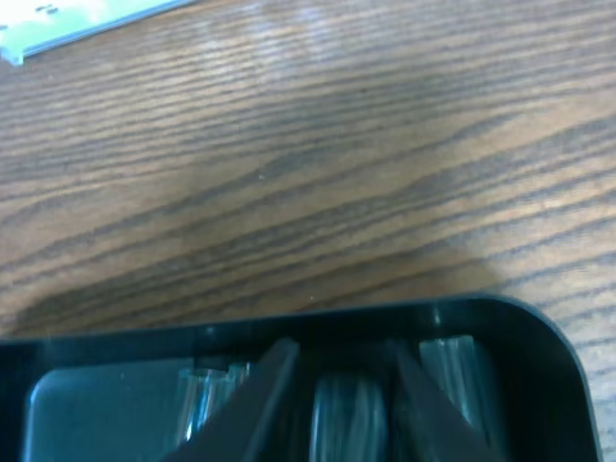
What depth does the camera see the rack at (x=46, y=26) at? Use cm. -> 19.3 centimetres
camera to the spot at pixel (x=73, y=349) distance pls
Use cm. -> 13.4 centimetres
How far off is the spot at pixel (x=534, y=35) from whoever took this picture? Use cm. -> 15.7 centimetres
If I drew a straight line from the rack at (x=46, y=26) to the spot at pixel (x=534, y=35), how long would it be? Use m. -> 0.206 metres
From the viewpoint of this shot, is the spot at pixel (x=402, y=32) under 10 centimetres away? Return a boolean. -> false
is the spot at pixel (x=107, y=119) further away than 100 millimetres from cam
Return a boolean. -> true
